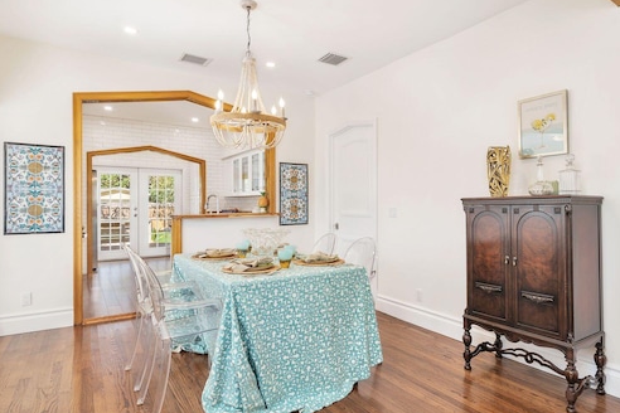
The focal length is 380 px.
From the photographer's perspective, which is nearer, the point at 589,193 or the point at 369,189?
the point at 589,193

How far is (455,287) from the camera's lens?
3.36 m

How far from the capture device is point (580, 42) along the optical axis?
2.50m

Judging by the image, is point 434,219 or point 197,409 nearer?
point 197,409

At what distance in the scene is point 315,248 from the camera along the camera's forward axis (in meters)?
3.92

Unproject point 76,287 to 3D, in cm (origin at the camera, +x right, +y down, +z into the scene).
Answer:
(-236, 82, 402)

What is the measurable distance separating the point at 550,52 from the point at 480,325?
6.75 feet

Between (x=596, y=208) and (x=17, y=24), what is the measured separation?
4.81 metres

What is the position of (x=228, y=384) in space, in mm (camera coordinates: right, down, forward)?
(-435, 965, 2100)

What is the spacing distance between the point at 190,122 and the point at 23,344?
431 cm

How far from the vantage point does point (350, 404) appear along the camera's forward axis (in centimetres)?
229

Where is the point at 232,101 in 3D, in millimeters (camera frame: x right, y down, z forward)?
(-953, -1311, 4807)

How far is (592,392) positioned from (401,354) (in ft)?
4.24

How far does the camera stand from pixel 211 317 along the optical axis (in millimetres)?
2435

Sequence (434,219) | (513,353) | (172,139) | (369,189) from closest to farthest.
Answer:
(513,353)
(434,219)
(369,189)
(172,139)

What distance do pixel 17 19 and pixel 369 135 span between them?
3.45 meters

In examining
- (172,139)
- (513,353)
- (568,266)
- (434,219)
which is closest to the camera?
(568,266)

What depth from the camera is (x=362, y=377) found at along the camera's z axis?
246 cm

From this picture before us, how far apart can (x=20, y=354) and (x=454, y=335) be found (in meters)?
3.62

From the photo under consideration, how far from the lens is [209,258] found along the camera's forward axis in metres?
3.03

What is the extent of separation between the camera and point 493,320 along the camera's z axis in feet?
8.50

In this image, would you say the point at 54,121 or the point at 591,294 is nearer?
the point at 591,294

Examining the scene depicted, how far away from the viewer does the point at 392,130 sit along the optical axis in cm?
410
